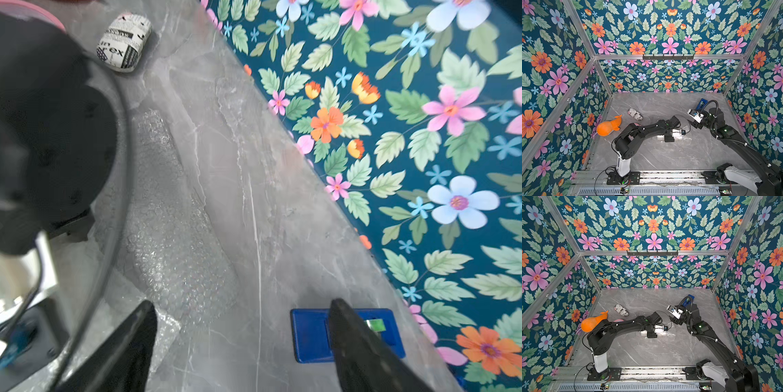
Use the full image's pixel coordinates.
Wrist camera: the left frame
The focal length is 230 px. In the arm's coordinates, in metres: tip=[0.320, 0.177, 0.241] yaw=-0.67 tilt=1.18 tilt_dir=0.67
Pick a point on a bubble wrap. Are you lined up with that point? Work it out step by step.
Bubble wrap: pixel (175, 235)
Where the gripper would land, going straight down: (135, 347)
Offset right in the picture ≈ 0.021 m
Offset up in the picture ≈ 0.125 m
Picture right, in the arm's axes = (cos(yaw), sin(yaw)) = (cos(-0.67), sin(-0.67)) = (0.784, -0.621)
Picture up, in the arm's axes = (-sin(yaw), cos(yaw)) = (0.621, 0.784)
Move = offset right × picture right + offset up × picture up = 0.021 × (0.784, -0.621) + 0.125 × (0.621, 0.784) = (0.094, 0.085) m
Target = tip + move = (0.320, 0.177) + (0.094, 0.085) = (0.414, 0.262) m
Length of the move = √(0.094² + 0.085²) = 0.127 m
Lined up (within 0.02 m)? 0.127 ≥ 0.02, so no
